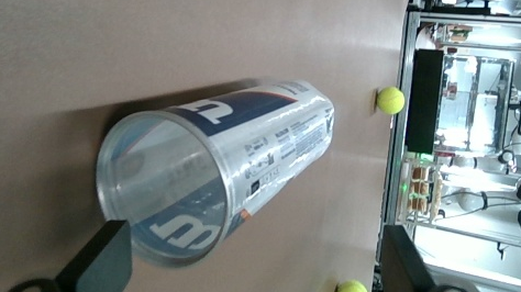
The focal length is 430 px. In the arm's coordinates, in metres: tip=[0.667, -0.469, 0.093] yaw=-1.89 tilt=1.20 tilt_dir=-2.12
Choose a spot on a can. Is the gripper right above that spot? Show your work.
Can: at (186, 170)
Where the gripper would land: (68, 199)
Error right in the image ~ 0.057 m
Error up in the image ~ -0.009 m (measured in the arm's xy plane; from this camera angle, the point appears above the landing spot)
Image right, in the arm's axes = (cos(yaw), sin(yaw)) = (cos(-1.89), sin(-1.89)) = (-0.314, -0.949)
Image up, in the arm's axes = (-sin(yaw), cos(yaw)) = (0.949, -0.314)
Move = error right * image right + error up * image up = 0.057 * (-0.314, -0.949) + (-0.009) * (0.949, -0.314) = (-0.026, -0.051) m
Target = tip + move = (0.667, -0.469) + (-0.026, -0.051) = (0.641, -0.520) m
Distance to move = sqrt((-0.026)**2 + (-0.051)**2) = 0.057 m
Lined up (within 0.02 m)? 0.057 >= 0.02, so no
